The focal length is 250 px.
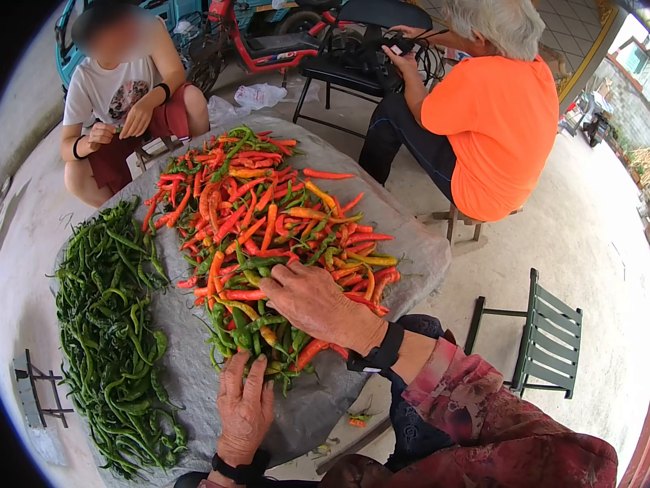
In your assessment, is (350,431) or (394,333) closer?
(394,333)

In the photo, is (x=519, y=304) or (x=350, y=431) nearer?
(x=350, y=431)

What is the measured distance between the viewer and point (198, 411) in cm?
30.9

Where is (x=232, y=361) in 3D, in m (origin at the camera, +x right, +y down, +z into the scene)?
(-0.120, 0.146, 0.276)

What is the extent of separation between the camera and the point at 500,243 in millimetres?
1067

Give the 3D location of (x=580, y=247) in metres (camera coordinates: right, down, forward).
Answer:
(2.018, 0.015, 1.190)

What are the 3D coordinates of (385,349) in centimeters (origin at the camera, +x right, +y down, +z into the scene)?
(6.9, 12.4, 26.8)

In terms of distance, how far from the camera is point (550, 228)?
1.22 meters

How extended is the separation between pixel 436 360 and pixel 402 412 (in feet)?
0.55

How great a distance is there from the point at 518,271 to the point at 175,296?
140.2 cm

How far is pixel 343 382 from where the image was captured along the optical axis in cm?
34.1

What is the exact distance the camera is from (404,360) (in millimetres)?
272

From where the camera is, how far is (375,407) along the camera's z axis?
66.3 cm

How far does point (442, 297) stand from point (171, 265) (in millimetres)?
907

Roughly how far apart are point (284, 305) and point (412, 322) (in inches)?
8.00

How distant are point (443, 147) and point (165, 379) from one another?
0.88 m

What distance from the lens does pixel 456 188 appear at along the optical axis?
655 mm

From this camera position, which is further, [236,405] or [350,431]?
[350,431]

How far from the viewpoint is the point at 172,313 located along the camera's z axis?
40.1 cm

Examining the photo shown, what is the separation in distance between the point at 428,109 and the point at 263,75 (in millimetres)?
1470

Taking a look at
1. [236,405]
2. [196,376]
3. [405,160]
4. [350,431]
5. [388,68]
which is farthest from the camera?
[405,160]

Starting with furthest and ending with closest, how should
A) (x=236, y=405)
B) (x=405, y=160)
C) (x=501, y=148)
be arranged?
1. (x=405, y=160)
2. (x=501, y=148)
3. (x=236, y=405)

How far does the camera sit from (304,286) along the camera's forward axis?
28.6cm
